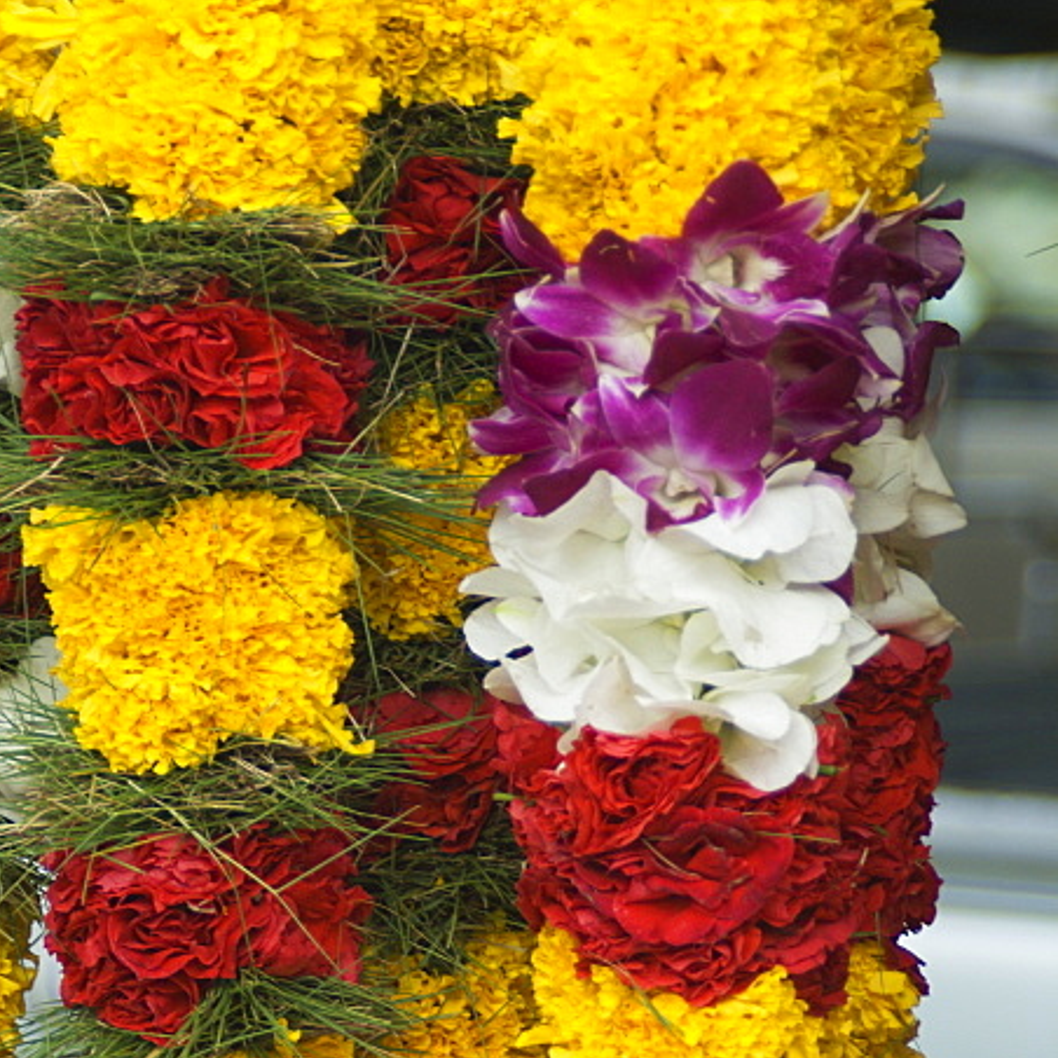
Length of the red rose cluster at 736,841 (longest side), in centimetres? 10.7 centimetres
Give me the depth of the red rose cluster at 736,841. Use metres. 0.953 metres
